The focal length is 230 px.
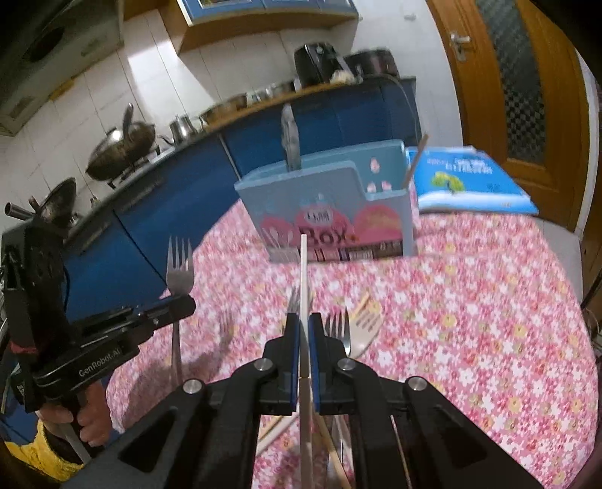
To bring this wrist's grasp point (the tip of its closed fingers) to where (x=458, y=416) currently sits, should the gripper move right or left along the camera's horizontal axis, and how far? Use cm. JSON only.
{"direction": "right", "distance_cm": 4.4}

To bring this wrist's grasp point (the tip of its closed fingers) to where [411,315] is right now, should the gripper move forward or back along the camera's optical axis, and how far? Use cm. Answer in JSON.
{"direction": "forward", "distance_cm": 5.1}

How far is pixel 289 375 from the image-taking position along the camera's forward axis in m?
0.07

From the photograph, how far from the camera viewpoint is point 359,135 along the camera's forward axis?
90.6cm

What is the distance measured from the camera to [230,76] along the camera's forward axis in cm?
89.7

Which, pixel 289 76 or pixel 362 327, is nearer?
pixel 362 327

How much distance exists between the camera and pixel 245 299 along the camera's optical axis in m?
0.27

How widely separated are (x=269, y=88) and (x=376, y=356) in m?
1.17

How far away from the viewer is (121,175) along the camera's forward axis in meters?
0.63

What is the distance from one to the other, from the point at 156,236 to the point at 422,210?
2.176ft

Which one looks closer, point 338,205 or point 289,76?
point 338,205

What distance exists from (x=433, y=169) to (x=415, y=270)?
0.25m

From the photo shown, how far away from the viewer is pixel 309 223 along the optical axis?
24.3cm

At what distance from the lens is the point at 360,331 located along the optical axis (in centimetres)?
18.6

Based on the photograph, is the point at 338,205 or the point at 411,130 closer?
the point at 338,205

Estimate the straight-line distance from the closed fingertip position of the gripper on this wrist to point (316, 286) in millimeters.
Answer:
119

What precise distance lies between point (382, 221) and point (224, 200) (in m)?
0.58

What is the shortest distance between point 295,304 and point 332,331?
51 mm

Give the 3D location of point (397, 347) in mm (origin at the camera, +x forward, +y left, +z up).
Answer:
(165, -76, -69)

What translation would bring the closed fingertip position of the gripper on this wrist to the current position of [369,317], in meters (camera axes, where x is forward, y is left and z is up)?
(0.065, -0.059, -0.013)

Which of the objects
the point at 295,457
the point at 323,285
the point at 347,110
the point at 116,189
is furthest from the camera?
the point at 347,110

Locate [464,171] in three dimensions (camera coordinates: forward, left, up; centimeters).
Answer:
(32.0, -29.6, 16.4)

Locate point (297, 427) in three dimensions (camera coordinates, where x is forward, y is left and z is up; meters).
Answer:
(0.141, 0.003, -0.124)

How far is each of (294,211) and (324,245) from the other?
5.1 cm

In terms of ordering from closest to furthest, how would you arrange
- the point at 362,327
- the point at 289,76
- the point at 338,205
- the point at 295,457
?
1. the point at 295,457
2. the point at 362,327
3. the point at 338,205
4. the point at 289,76

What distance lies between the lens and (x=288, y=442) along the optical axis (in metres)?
0.13

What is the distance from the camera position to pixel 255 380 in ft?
0.22
